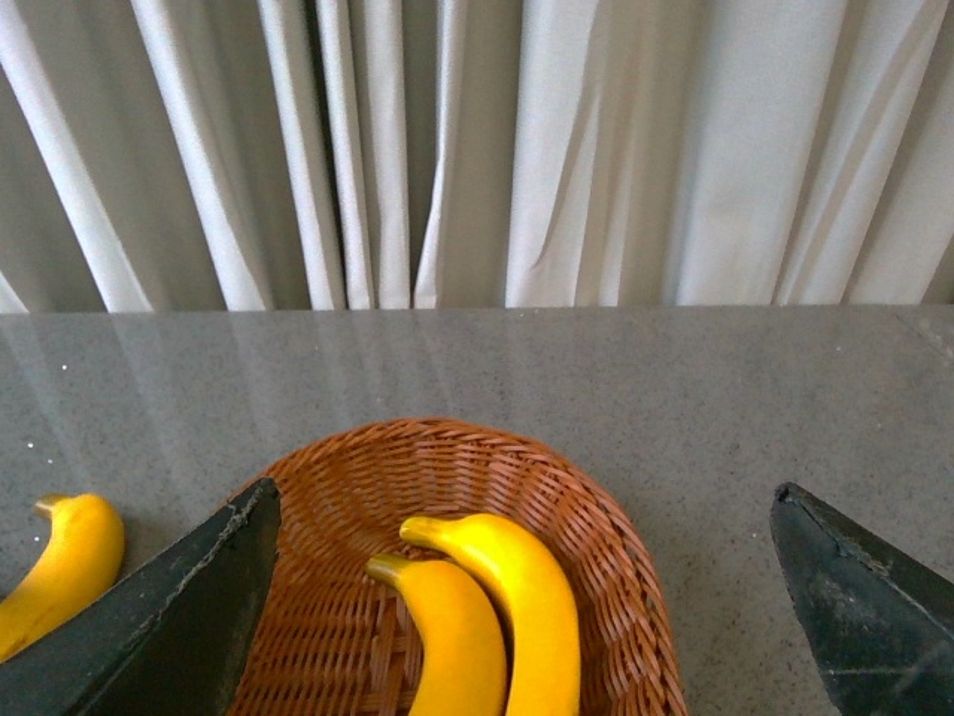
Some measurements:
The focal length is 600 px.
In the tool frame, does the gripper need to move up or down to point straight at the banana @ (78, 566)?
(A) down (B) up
(A) down
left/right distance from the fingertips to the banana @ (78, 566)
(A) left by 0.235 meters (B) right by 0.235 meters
(A) left by 0.235 meters
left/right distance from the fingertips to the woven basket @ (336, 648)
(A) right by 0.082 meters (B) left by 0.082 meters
(B) left by 0.082 meters
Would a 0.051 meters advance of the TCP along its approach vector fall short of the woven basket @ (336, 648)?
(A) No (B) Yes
(B) Yes
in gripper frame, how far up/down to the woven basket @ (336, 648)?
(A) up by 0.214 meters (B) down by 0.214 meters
(B) down by 0.214 meters
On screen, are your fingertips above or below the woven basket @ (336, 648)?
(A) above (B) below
(A) above
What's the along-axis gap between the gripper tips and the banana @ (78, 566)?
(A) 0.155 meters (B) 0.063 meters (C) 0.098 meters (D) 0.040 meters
(A) 0.155 meters
